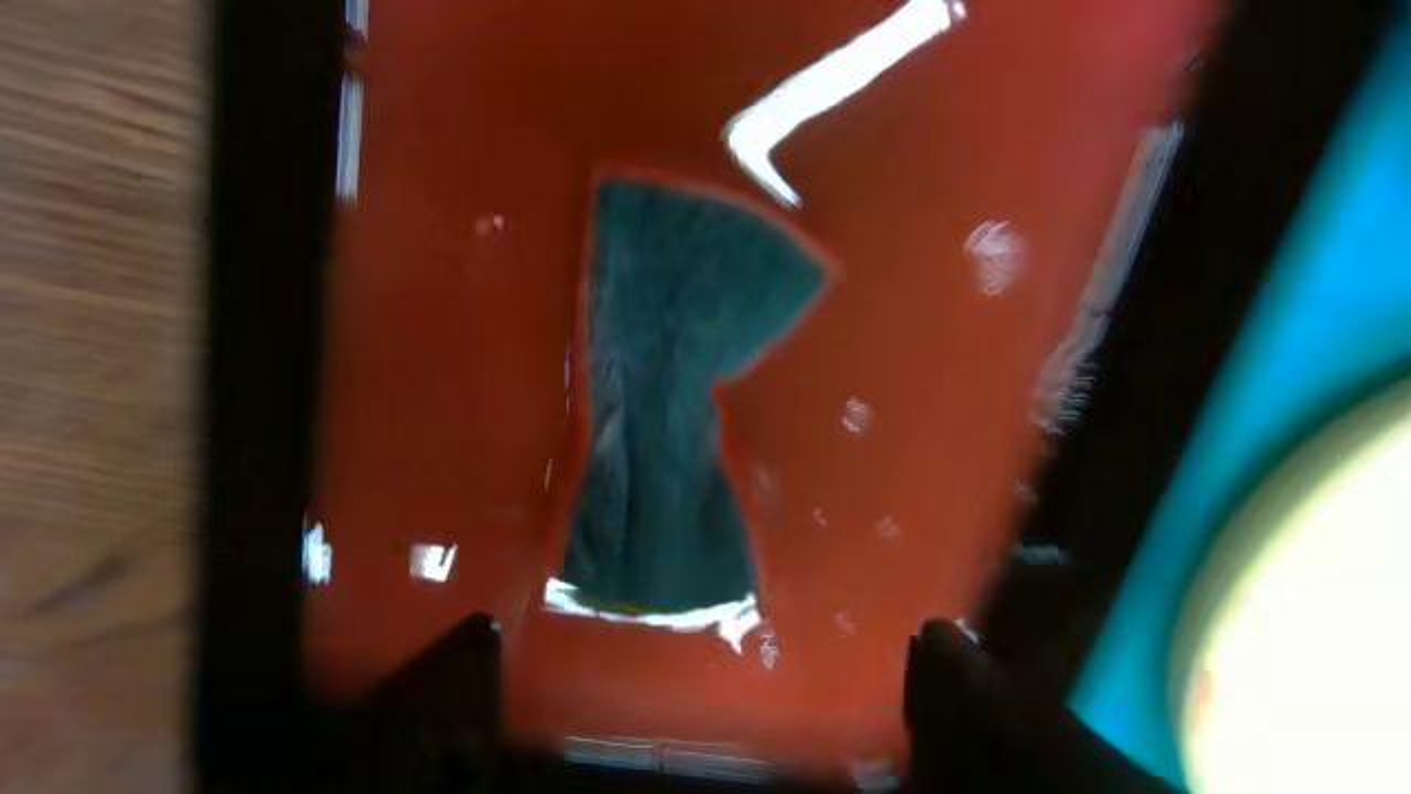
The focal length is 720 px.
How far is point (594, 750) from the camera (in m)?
0.198
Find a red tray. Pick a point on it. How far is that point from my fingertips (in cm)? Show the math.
Where the fingertips would meet: pixel (701, 652), depth ≈ 9.5 cm
Red tray: pixel (927, 444), depth ≈ 17.3 cm
Forward = object depth − fingertip depth = 17.3 − 9.5 = 7.8 cm
Right of the fingertips ≈ 5.4 cm
Down from the fingertips ≈ -2.3 cm
Straight-line distance = √(forward² + right² + down²) = √(7.8² + 5.4² + (-2.3)²) = 9.8 cm
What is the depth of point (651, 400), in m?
0.146
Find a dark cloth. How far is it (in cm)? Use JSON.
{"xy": [664, 420], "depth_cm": 14.8}
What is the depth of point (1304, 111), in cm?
15.8
